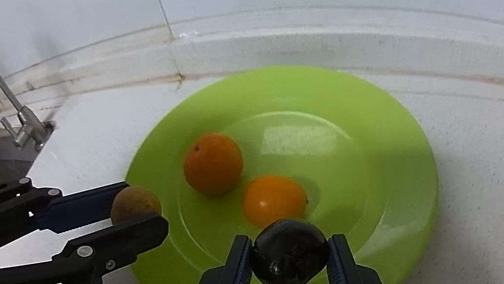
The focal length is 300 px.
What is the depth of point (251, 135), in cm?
23.5
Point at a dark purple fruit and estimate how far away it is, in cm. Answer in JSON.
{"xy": [289, 252], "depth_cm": 10.6}
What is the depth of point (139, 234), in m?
0.12
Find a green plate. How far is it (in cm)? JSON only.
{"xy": [327, 129], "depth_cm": 22.9}
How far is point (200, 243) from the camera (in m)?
0.18
